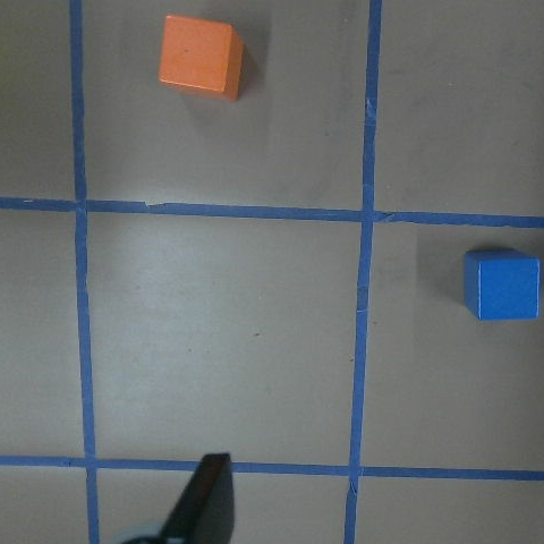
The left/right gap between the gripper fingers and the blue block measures 11 cm right.
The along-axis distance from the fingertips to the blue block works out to 26 cm.
